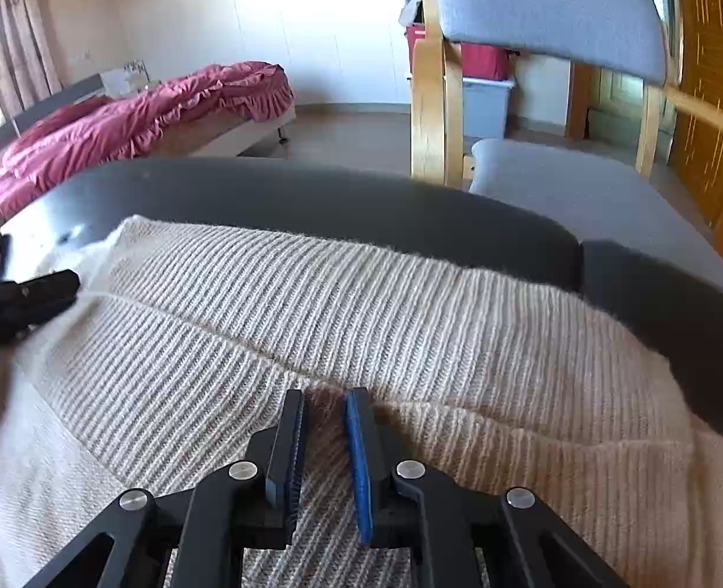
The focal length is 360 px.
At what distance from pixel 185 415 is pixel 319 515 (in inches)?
2.32

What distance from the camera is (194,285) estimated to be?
0.505ft

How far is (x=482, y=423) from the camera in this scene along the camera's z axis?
0.10 m

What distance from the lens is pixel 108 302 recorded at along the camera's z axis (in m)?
0.16

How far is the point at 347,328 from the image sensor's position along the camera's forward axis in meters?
0.13

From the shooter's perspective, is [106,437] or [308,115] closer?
[106,437]

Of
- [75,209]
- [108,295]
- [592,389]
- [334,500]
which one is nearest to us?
[334,500]

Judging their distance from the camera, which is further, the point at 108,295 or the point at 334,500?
the point at 108,295

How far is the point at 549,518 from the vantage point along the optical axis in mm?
57

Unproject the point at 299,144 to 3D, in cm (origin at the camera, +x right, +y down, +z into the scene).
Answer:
(-32.7, -82.5, 184.3)

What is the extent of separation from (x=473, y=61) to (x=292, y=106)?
1.00m

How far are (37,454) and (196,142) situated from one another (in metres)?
1.43

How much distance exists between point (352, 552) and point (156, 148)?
53.06 inches

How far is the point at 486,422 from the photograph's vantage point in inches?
4.08

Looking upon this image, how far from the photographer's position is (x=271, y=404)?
0.368ft

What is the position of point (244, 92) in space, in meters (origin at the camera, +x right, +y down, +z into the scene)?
(-0.508, -0.929, 1.399)

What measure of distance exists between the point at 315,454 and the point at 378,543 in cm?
4.1

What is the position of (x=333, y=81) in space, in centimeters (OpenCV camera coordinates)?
(-16.1, -146.2, 217.1)

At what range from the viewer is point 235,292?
14.7 cm

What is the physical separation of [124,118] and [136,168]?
80.7 cm

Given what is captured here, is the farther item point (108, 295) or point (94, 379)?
point (108, 295)

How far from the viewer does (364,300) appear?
0.458ft

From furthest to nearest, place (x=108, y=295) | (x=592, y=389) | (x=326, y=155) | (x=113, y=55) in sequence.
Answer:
(x=113, y=55)
(x=326, y=155)
(x=108, y=295)
(x=592, y=389)
